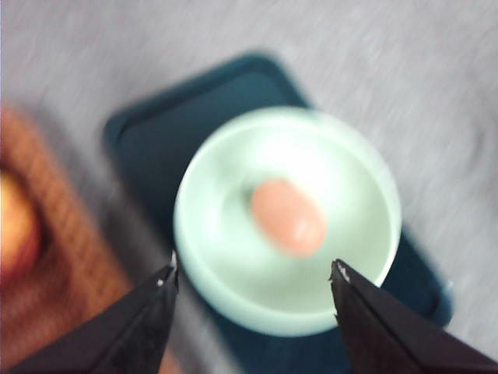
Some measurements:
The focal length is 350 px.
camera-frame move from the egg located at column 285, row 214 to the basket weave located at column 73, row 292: 14.3 cm to the left, 4.8 cm down and 3.4 cm back
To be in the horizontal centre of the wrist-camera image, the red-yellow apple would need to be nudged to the right.
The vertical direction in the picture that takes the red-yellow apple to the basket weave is down.
